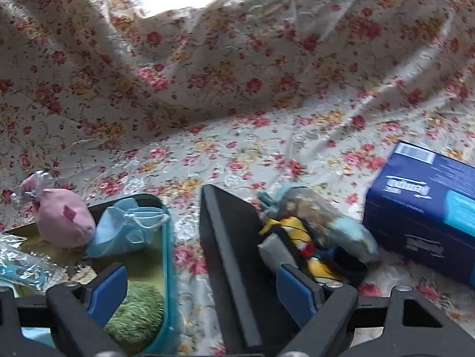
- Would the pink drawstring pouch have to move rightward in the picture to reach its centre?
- Yes
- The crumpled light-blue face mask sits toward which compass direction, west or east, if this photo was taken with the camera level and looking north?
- West
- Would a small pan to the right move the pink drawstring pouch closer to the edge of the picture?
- Yes
